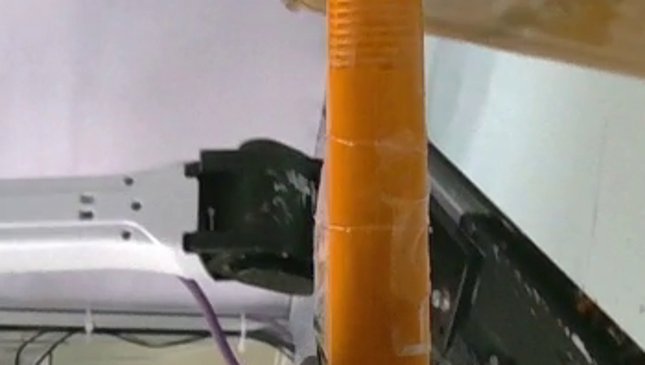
Give me the range from the camera to the utility knife seen at [375, 109].
A) 0.182 m
B) 0.059 m
C) 0.034 m
D) 0.104 m
-> D
Which is more close to camera, the spot at [13, 345] or the spot at [50, 246]?
A) the spot at [13, 345]
B) the spot at [50, 246]
-> B
how much farther is the spot at [91, 341] compared to the spot at [402, 347]
A) 0.757 m
B) 0.370 m
-> A
Quick one: depth of the spot at [61, 157]?
A) 0.806 m
B) 1.388 m
-> A
The spot at [13, 345] from the utility knife seen at [375, 109], distance?
A) 0.818 m
B) 1.729 m
-> A
